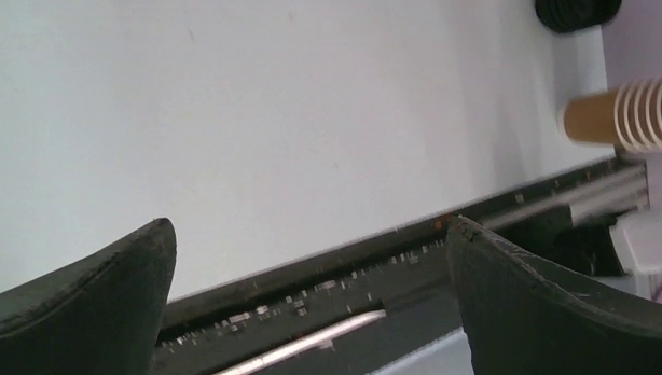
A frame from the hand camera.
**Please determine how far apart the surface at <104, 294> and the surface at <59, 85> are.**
0.343 m.

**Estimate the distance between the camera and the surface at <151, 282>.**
0.126 m.

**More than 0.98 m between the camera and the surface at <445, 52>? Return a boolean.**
False

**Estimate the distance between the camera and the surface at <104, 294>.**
0.098 m.

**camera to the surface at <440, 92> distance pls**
0.567 m.

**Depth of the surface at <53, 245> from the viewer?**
0.376 m.

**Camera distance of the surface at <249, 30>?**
0.448 m.

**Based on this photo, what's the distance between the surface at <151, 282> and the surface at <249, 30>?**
0.371 m.

